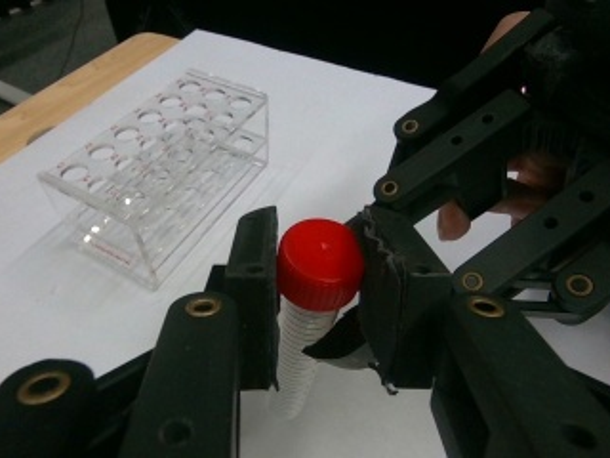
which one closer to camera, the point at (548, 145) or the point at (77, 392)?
The point at (77, 392).
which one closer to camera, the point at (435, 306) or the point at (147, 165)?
The point at (435, 306).
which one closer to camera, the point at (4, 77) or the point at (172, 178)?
The point at (172, 178).
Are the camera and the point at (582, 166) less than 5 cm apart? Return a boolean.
False
